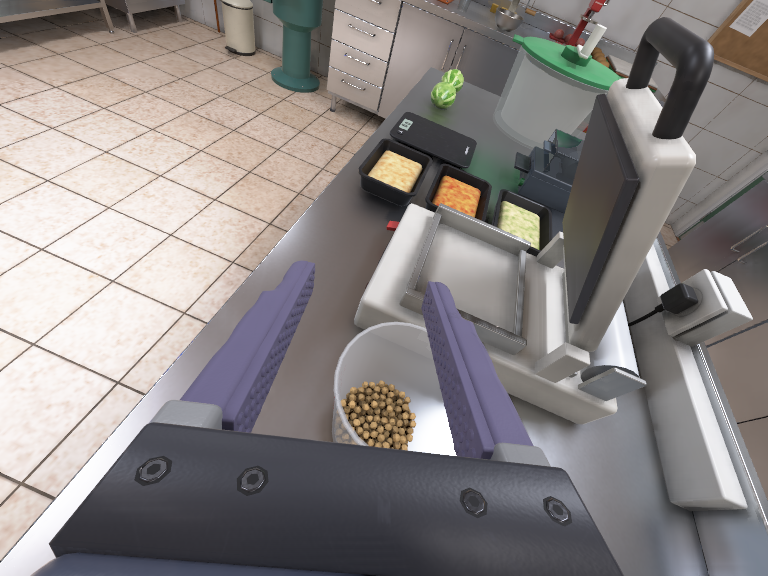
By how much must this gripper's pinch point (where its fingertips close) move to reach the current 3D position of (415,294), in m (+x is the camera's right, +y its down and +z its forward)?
(0.046, 0.009, 0.222)

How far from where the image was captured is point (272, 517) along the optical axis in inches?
1.83

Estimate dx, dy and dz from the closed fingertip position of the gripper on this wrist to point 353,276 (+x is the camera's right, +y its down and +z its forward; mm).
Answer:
(-42, -18, 344)

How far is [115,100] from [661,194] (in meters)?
2.901

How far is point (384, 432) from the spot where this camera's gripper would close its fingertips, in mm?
243

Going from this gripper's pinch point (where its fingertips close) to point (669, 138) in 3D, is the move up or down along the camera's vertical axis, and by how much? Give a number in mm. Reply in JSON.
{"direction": "up", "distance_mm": 107}

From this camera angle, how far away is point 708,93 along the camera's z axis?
7.478ft

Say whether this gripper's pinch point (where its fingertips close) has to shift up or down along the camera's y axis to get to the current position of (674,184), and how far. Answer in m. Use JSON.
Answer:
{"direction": "up", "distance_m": 0.072}

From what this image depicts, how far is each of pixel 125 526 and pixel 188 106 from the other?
2857mm

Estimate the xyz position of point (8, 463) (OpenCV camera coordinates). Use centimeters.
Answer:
(-111.0, 51.9, 93.3)

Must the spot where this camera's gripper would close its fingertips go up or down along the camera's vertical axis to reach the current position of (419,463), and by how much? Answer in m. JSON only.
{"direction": "down", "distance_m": 0.034}

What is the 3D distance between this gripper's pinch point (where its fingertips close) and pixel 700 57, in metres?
0.255

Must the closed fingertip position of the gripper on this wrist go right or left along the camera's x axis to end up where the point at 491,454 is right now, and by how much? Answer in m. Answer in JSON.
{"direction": "right", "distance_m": 0.034}

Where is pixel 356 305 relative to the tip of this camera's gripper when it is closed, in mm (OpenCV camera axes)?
(-35, 28, 312)

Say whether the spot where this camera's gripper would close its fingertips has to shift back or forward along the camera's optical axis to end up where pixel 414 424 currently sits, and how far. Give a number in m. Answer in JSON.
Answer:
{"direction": "forward", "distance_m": 0.188}

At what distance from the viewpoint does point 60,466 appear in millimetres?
957

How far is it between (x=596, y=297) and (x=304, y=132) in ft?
8.253

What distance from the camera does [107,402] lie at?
3.546ft

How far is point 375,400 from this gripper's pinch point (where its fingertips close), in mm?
241

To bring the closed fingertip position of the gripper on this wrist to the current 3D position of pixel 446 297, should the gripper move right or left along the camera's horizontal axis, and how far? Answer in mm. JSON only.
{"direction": "right", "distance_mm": 37}
